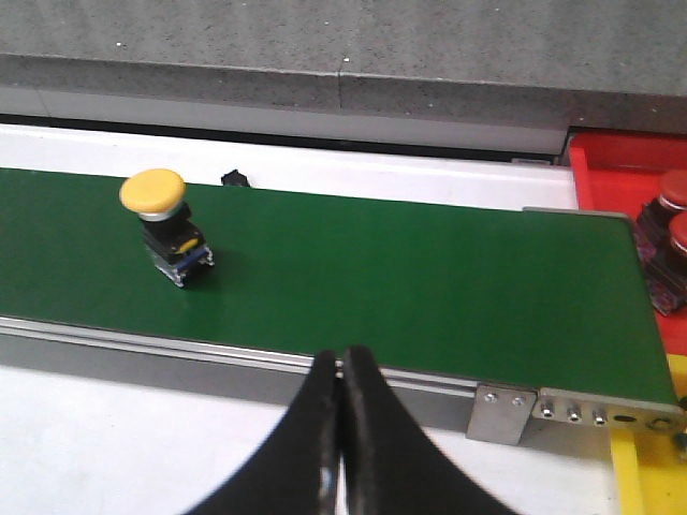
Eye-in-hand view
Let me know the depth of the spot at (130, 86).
55.7 centimeters
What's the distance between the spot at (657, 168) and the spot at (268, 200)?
36.6 centimeters
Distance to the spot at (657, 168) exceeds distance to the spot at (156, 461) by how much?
15.2 centimeters
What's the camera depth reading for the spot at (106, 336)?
34.0 centimeters
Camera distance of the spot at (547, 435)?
34.7 centimeters
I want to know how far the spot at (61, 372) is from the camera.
39.8 centimeters
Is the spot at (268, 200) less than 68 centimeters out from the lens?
yes
